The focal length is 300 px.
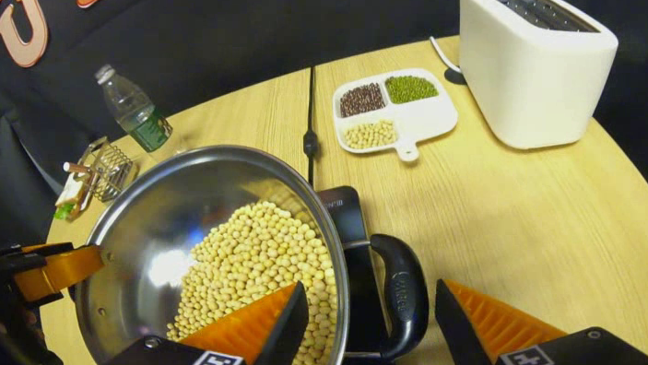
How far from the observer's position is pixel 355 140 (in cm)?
29.9

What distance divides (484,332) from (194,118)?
499mm

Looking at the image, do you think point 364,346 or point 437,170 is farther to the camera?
point 437,170

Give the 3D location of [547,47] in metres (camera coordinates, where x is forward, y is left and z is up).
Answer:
(0.145, -0.160, 0.110)

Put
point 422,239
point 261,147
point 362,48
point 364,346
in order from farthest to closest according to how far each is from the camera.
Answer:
point 362,48 → point 261,147 → point 422,239 → point 364,346

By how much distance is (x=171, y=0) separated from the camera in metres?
0.382

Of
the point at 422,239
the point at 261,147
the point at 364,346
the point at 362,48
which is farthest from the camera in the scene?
the point at 362,48

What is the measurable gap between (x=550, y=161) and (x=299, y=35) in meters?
0.480

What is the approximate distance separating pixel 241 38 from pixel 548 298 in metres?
0.624

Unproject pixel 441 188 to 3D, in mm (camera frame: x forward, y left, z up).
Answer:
(252, -106, -7)

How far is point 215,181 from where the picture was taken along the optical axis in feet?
0.795

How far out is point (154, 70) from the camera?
1.727 ft

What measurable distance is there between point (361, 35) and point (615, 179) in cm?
49.6

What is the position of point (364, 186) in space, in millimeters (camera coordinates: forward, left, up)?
(276, -38, -5)

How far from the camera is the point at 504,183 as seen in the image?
23.3 centimetres

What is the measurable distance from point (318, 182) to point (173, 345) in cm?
22.9

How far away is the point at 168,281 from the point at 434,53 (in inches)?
18.45

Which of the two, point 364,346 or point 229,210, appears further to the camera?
point 229,210

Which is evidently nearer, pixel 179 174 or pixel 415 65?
pixel 179 174

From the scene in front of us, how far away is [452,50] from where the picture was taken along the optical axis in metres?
0.374

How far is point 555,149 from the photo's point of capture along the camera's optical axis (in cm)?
23.3

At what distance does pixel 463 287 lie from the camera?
0.129m

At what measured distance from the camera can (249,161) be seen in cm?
21.1
